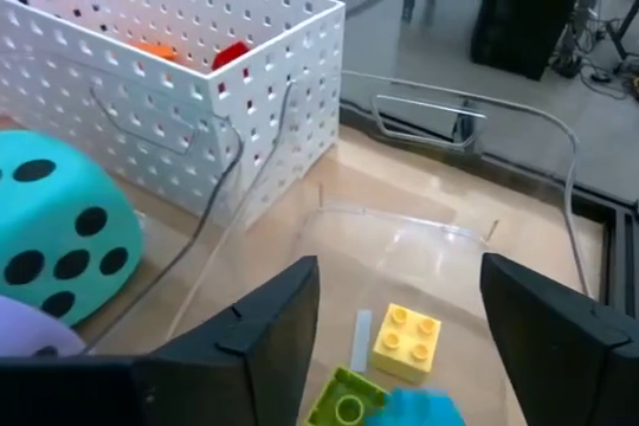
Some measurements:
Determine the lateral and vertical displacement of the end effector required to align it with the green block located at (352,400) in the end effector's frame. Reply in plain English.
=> In the end effector's frame, pointing the fingers straight at the green block located at (352,400) calls for a shift of 2.0 cm to the left and 9.5 cm down.
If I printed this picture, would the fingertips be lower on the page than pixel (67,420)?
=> No.
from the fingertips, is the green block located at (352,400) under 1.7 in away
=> no
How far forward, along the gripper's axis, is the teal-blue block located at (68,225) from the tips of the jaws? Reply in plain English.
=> For the fingertips to be even with the teal-blue block located at (68,225), the arm must advance 7.5 cm.
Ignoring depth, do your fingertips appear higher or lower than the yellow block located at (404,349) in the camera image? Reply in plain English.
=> The fingertips are higher in the camera image.
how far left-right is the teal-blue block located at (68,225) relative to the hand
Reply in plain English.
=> Seen from the wrist camera, the teal-blue block located at (68,225) is offset from the fingertips by 15.7 cm to the left.
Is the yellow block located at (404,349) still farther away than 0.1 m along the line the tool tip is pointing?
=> no
